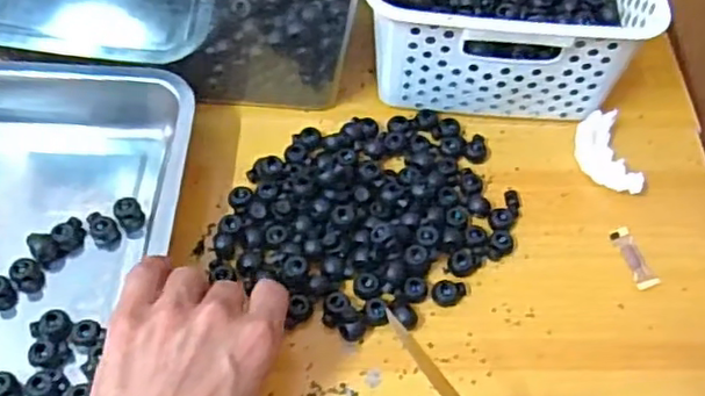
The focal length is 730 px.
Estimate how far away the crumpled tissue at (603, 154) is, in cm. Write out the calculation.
Opposite edges: (596, 110), (630, 195)
True span ≈ 6.8 cm
Span in pixels = √((630 - 596)² + (195 - 110)²) = 92 px
Depth = focal length × true span / span in pixels = 730 × 6.8 / 92 = 54.0 cm
